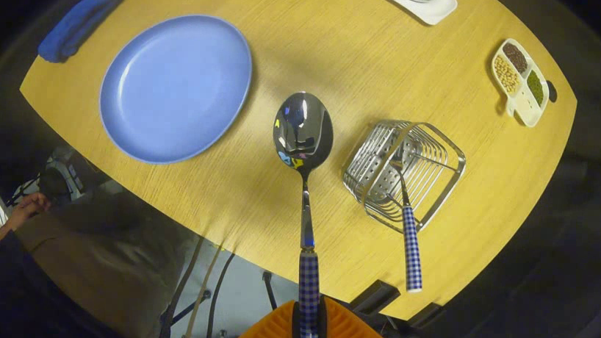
Query: How much distance separates the camera from the surface at (x=220, y=117)? Use a full sentence.
Result: The z-distance from the camera to the surface at (x=220, y=117) is 25.4 cm.
Query: Which is farther from the spot the photo was taken from, the surface at (x=281, y=283) or the surface at (x=457, y=325)? Use a full sentence.
Result: Of the pair the surface at (x=281, y=283) and the surface at (x=457, y=325), the one farther out is the surface at (x=281, y=283).
Query: Estimate the distance between the camera and the surface at (x=303, y=63). Use a full sentence.
Result: The image puts the surface at (x=303, y=63) at a depth of 26.0 cm.
Query: When you look at this picture and think about how far things are from the camera, which would you say is nearer, the surface at (x=435, y=272) or the surface at (x=378, y=78)? Use a full sentence.
Result: Comparing the surface at (x=435, y=272) and the surface at (x=378, y=78), the smaller distance from the camera belongs to the surface at (x=378, y=78).
Query: The surface at (x=407, y=68) — depth? Use a full sentence.
Result: The surface at (x=407, y=68) has a depth from the camera of 26.4 cm.
